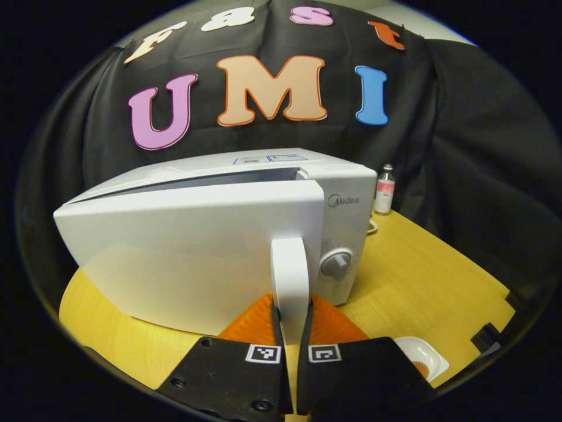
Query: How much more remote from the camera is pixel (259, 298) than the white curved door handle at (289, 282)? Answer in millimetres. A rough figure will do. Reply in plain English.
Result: Something like 43 mm.
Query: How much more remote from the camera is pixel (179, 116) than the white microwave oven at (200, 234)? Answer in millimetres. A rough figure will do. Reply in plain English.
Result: Something like 345 mm.
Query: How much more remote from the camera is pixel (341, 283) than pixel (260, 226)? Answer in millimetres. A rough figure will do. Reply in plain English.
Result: Something like 99 mm.
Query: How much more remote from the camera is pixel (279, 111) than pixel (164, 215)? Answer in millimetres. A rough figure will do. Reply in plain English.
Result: Something like 392 mm.
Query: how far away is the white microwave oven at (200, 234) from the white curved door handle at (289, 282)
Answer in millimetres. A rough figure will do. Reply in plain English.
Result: Approximately 66 mm.
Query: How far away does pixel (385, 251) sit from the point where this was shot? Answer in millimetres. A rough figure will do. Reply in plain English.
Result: The camera is 363 mm from pixel (385, 251).
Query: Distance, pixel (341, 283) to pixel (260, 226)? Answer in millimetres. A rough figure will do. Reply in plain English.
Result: It's about 164 mm.
